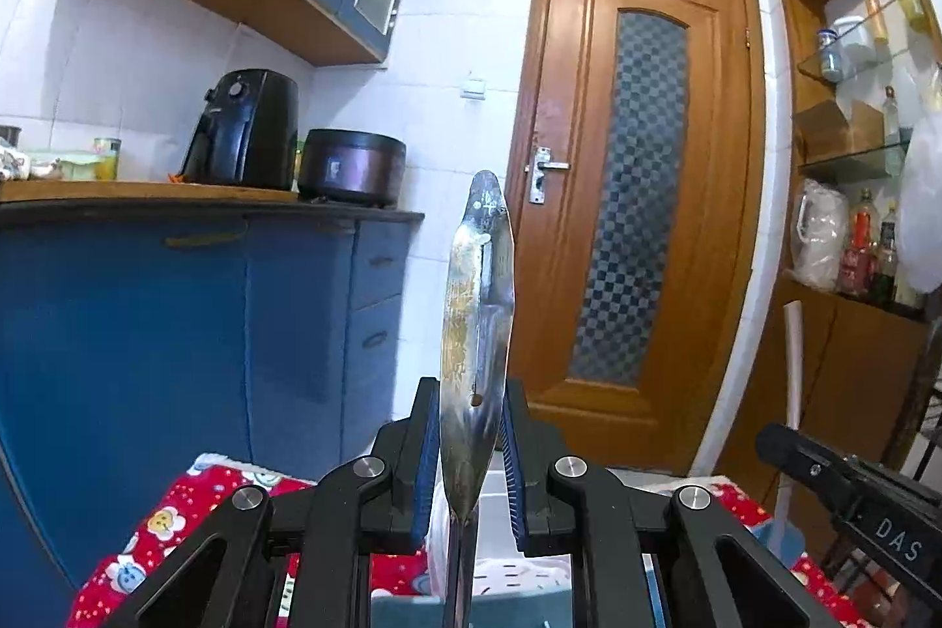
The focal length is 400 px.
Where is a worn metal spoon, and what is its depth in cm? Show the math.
Position in the image: (477, 296)
Endpoints: (439, 426), (498, 431)
Span in pixels = √((498 - 439)² + (431 - 426)²) = 59 px
True span ≈ 1.6 cm
Depth = focal length × true span / span in pixels = 400 × 1.6 / 59 = 10.8 cm
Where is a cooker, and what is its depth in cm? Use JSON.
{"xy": [352, 165], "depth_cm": 102.8}
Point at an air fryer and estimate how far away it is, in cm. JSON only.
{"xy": [245, 133], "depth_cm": 70.1}
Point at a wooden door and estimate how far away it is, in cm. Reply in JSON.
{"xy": [639, 191], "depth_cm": 117.7}
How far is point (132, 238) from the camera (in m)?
0.344
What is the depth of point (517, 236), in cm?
125.2
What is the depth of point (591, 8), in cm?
109.6
